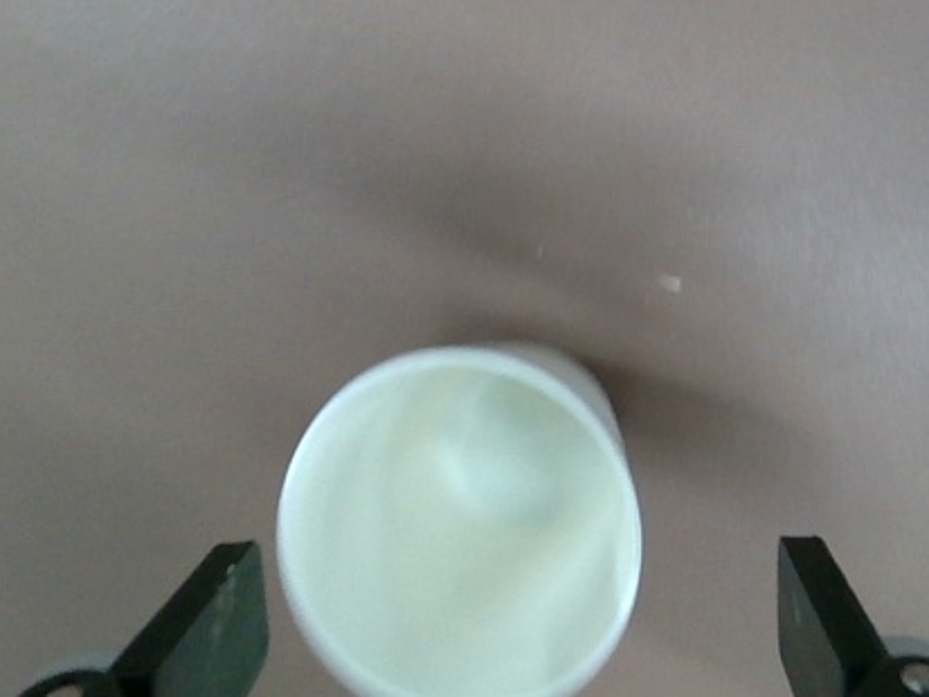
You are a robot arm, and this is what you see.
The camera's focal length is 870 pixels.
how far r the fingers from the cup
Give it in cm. 9.0
